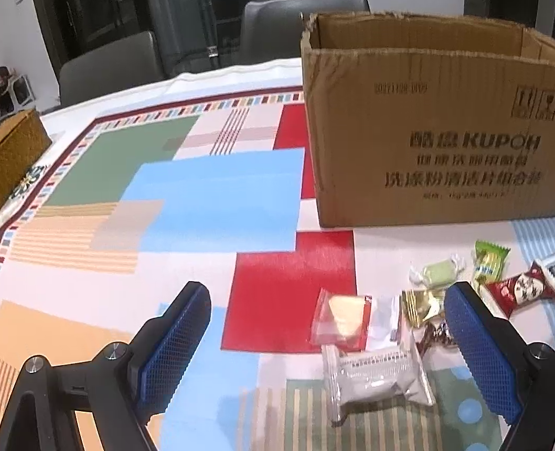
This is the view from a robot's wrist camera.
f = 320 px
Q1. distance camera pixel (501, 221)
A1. 23.0 cm.

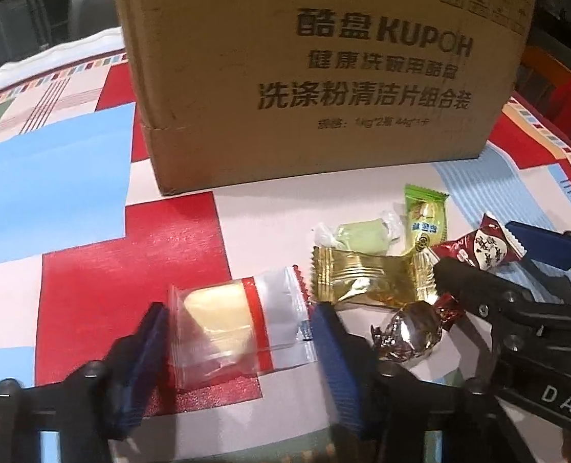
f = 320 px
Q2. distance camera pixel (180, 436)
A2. 9.0 cm.

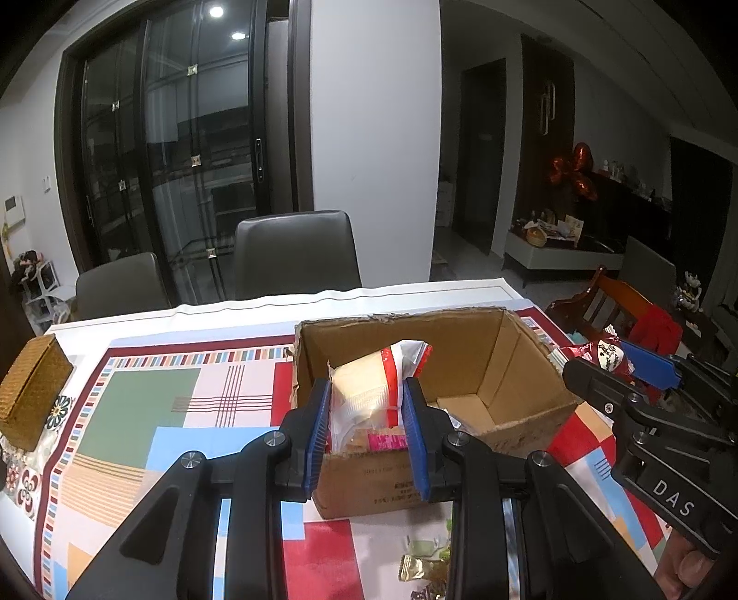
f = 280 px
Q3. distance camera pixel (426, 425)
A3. 8.3 cm.

